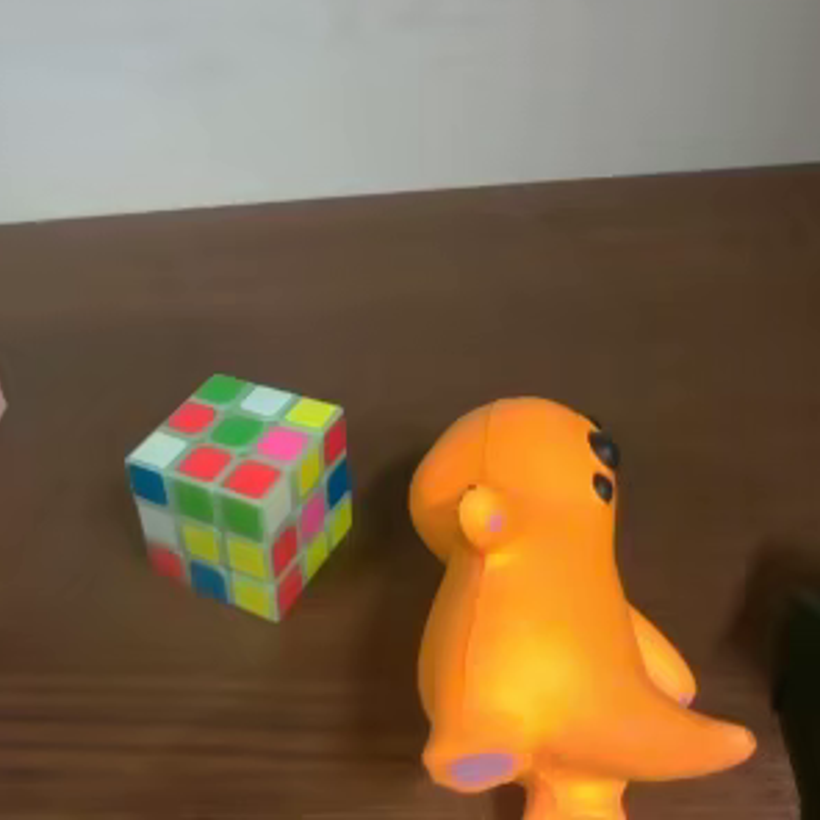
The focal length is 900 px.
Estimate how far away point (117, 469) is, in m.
0.392
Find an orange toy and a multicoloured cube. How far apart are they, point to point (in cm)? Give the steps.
Orange toy: at (558, 685), depth ~ 22.0 cm
Multicoloured cube: at (236, 469), depth ~ 29.8 cm
Offset in the image plane ~ 9.3 cm
Depth offset = 29.8 - 22.0 = 7.8 cm
Total distance = sqrt(offset in the image plane**2 + depth offset**2) = sqrt(9.3**2 + 7.8**2) = 12.1 cm
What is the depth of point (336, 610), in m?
0.314
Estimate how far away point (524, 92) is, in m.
0.591
